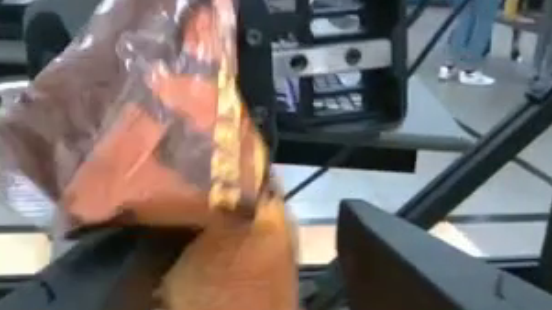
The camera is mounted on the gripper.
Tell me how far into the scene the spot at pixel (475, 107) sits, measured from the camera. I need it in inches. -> 155.5 in
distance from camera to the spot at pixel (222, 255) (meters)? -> 0.107 m
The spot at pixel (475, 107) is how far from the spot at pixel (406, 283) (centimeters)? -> 406.6 cm
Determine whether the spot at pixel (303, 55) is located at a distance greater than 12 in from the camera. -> nope
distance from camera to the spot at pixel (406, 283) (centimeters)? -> 8.3 cm
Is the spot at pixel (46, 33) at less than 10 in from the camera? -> yep
